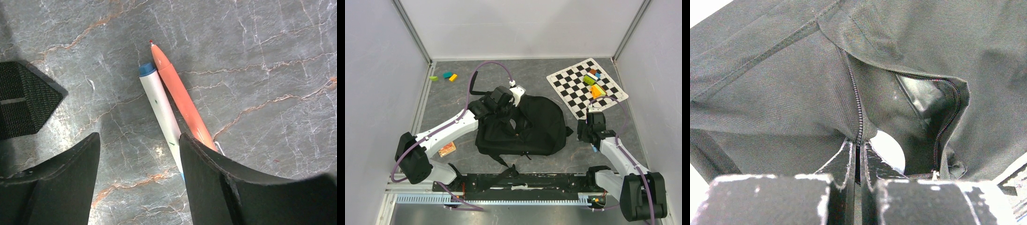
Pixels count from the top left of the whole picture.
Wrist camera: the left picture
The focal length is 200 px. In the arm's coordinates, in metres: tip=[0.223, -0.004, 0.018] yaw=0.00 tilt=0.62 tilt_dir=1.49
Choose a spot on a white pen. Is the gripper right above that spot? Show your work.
White pen: at (160, 105)
Spot straight below the gripper: (139, 129)
Offset right in the image ~ 0.016 m
Offset up in the image ~ 0.022 m
Image right, in the arm's axes = (cos(yaw), sin(yaw)) = (cos(0.00), sin(0.00)) = (1.000, 0.000)
Image up, in the arm's axes = (-sin(yaw), cos(yaw)) = (0.000, 1.000)
Move = offset right * image right + offset up * image up = 0.016 * (1.000, 0.000) + 0.022 * (0.000, 1.000) = (0.016, 0.022) m
New position = tip + move = (0.223, -0.004) + (0.016, 0.022) = (0.239, 0.018) m
Distance to move = sqrt(0.016**2 + 0.022**2) = 0.027 m
Lined up (within 0.02 m)? 0.027 >= 0.02, so no
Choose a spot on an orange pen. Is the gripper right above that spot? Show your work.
Orange pen: at (178, 91)
Spot straight below the gripper: (139, 129)
Offset right in the image ~ 0.029 m
Offset up in the image ~ 0.032 m
Image right, in the arm's axes = (cos(yaw), sin(yaw)) = (cos(0.00), sin(0.00)) = (1.000, 0.000)
Image up, in the arm's axes = (-sin(yaw), cos(yaw)) = (0.000, 1.000)
Move = offset right * image right + offset up * image up = 0.029 * (1.000, 0.000) + 0.032 * (0.000, 1.000) = (0.029, 0.032) m
New position = tip + move = (0.223, -0.004) + (0.029, 0.032) = (0.252, 0.028) m
Distance to move = sqrt(0.029**2 + 0.032**2) = 0.043 m
Lined up (within 0.02 m)? 0.043 >= 0.02, so no
